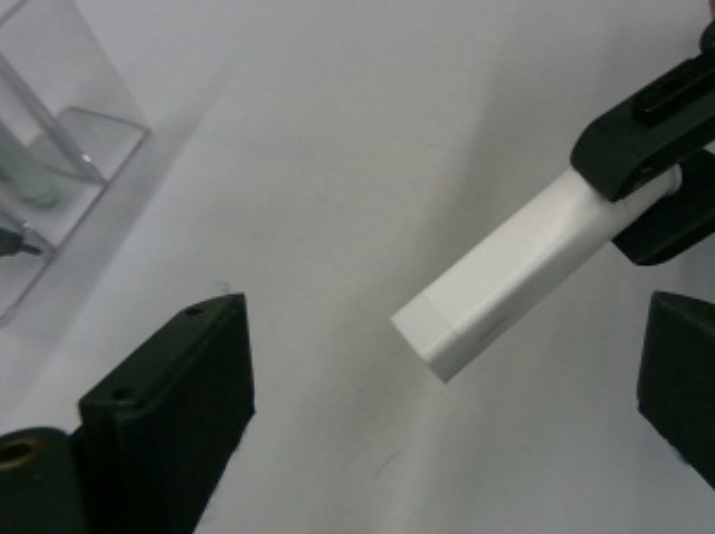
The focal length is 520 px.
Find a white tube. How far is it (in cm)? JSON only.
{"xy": [478, 300], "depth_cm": 14.1}
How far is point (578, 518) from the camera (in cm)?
18.5
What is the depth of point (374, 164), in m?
0.264
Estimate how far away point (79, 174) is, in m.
0.241
